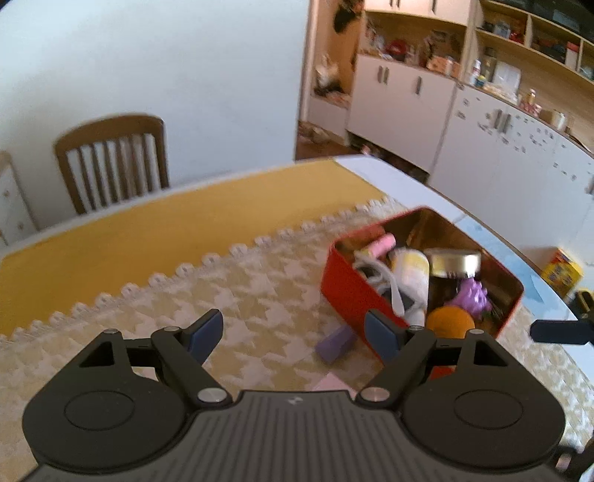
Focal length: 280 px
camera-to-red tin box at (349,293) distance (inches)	10.1
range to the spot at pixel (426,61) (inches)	72.1
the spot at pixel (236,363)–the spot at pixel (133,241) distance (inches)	8.8
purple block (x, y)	(334,343)
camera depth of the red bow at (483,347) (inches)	Not found.
